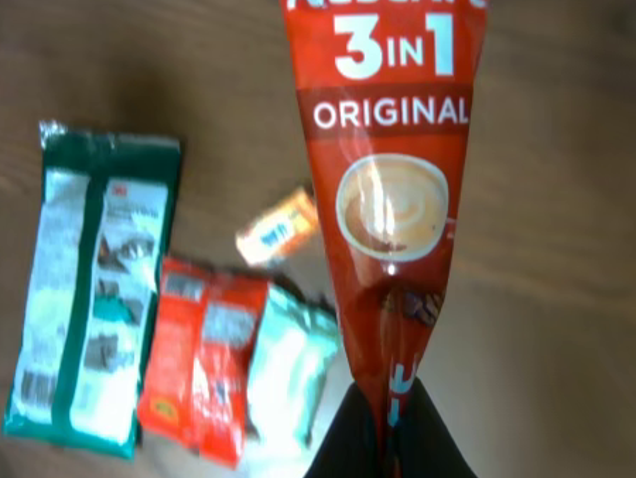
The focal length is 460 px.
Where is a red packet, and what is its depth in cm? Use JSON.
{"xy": [212, 301], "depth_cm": 39.9}
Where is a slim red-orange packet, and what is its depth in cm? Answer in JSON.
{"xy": [385, 47], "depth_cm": 7.1}
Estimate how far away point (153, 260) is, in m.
0.429
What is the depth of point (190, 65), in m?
0.440
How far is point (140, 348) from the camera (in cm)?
42.5
